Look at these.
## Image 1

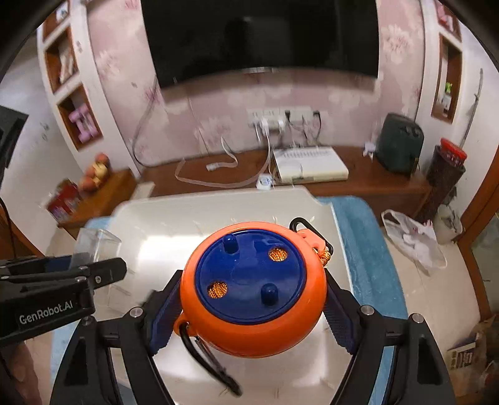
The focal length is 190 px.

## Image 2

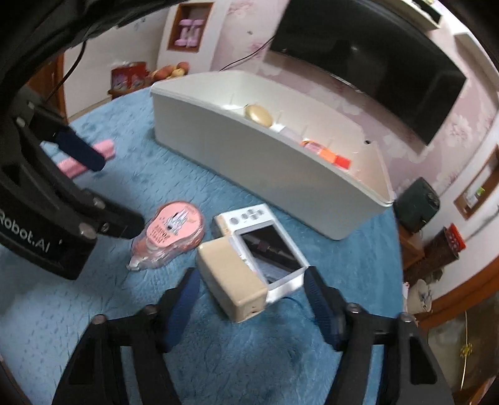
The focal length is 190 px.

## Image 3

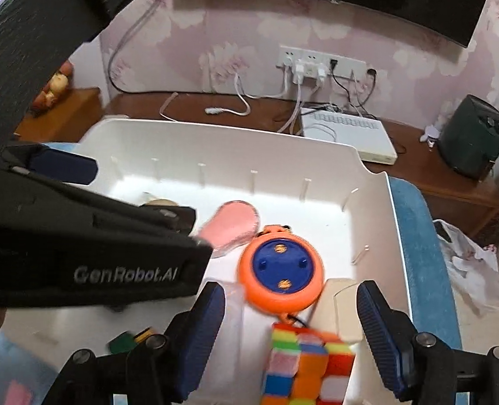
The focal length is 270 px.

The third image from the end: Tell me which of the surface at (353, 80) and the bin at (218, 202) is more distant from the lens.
the surface at (353, 80)
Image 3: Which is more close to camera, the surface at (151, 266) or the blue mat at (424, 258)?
the surface at (151, 266)
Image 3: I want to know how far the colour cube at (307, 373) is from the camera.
around 13.9 centimetres
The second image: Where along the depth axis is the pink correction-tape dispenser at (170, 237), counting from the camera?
around 14.1 centimetres
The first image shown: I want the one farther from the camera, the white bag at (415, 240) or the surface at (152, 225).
the white bag at (415, 240)
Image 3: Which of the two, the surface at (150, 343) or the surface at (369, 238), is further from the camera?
the surface at (369, 238)
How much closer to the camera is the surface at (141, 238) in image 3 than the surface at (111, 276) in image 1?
3.8 centimetres
